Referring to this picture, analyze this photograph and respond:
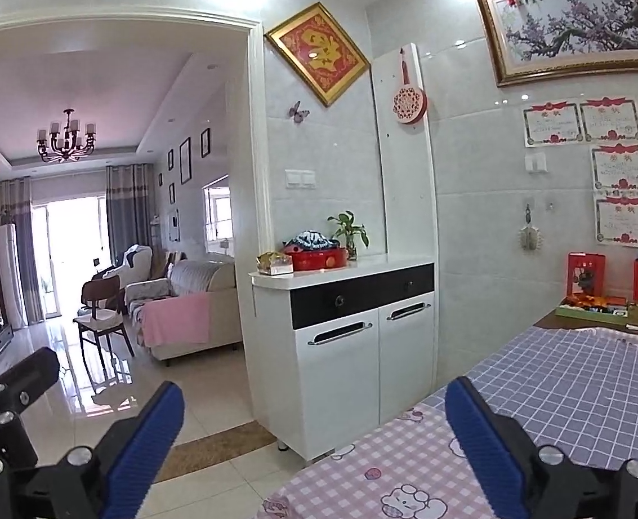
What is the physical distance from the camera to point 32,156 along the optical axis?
3728mm

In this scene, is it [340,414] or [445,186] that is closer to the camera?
[340,414]

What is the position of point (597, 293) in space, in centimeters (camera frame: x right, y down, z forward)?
(106.6, 10.2, 100.8)

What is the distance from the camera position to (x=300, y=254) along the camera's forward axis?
136.6 centimetres

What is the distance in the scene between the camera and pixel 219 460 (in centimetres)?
139.7

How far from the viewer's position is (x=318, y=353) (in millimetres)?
1279

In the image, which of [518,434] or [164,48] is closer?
[518,434]

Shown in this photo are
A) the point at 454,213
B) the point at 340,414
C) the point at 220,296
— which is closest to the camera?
the point at 340,414

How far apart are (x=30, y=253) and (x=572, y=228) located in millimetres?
6352

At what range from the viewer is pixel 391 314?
1.53 m

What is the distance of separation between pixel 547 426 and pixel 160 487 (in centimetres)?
147.6

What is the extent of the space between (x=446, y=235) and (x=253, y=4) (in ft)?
5.10

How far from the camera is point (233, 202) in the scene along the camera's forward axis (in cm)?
163.9

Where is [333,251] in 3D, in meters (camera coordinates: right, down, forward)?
(0.057, -0.034, 1.401)

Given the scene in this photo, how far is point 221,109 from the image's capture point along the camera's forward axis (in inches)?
118.47

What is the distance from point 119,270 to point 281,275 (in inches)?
168.69

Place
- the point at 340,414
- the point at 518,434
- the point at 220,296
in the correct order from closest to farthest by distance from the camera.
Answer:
the point at 518,434 < the point at 340,414 < the point at 220,296

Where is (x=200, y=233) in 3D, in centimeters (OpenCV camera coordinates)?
(-133.5, -30.6, 375.5)

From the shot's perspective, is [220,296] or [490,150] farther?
[220,296]

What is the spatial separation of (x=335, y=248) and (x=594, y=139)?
1.21m

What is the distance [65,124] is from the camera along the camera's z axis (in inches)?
118.28

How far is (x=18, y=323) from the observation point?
3751 mm

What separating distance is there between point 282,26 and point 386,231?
1283mm
